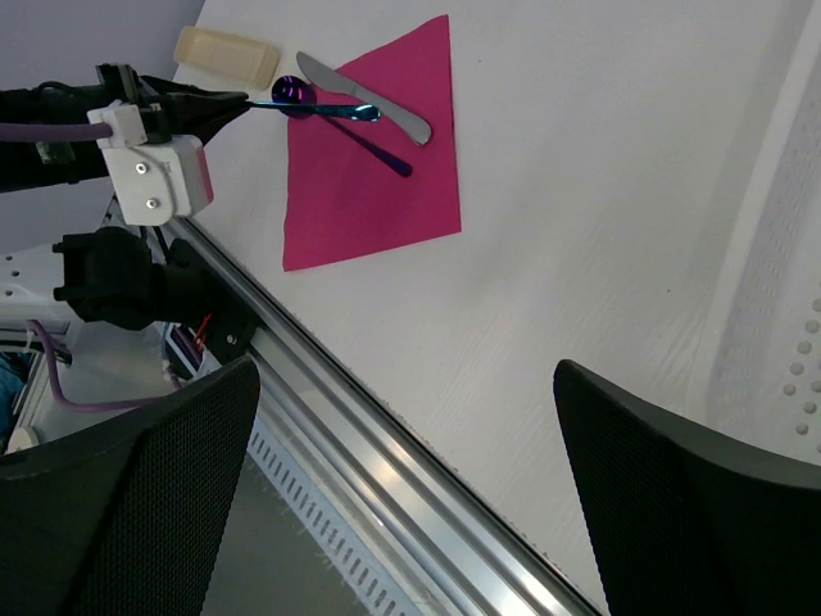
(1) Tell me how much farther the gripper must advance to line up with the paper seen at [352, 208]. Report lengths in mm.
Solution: 292 millimeters
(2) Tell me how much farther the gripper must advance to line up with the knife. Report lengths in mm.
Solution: 425 millimeters
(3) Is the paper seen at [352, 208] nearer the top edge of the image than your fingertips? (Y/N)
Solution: Y
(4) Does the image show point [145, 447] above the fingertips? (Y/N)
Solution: N
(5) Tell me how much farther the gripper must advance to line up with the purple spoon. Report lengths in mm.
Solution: 414 millimeters
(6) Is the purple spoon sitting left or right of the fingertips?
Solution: left
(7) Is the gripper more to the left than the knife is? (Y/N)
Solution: N
